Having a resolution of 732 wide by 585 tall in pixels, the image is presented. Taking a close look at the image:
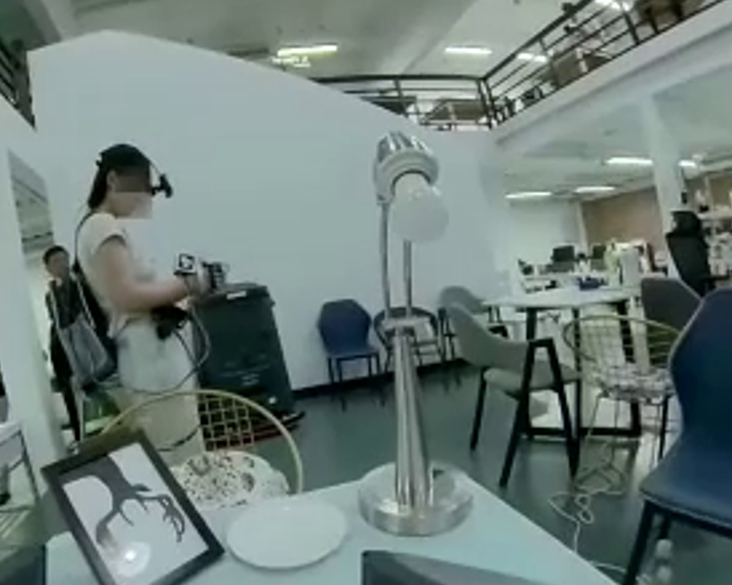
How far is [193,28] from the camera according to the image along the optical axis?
4.749 metres

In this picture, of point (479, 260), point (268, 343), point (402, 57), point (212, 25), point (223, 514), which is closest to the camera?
point (223, 514)

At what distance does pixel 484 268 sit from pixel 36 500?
3.868m

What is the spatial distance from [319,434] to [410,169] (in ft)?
7.585

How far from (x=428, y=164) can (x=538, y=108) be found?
5.011 metres

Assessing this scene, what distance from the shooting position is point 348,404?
9.710ft

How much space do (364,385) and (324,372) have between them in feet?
1.112

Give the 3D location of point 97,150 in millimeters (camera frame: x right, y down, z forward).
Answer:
(-1951, -1195, 2630)

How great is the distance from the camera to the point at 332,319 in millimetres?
3135

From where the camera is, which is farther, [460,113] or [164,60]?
[460,113]

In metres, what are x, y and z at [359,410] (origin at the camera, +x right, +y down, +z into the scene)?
(-0.021, 0.805, 2.811)

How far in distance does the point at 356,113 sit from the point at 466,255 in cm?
148.9

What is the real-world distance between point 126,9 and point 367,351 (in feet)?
16.670

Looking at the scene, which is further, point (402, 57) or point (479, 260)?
point (402, 57)

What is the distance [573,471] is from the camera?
5.665 feet

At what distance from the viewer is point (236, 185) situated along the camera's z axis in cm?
297.5

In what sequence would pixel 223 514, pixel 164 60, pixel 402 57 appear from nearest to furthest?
pixel 223 514, pixel 164 60, pixel 402 57

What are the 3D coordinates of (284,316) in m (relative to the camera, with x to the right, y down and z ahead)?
(-0.603, 0.175, 3.063)

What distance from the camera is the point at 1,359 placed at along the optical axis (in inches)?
68.62

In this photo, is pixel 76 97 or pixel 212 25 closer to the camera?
pixel 76 97

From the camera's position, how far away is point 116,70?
271.1 centimetres

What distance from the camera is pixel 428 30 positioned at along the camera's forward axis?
216.89 inches

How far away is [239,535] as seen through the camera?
0.427 m
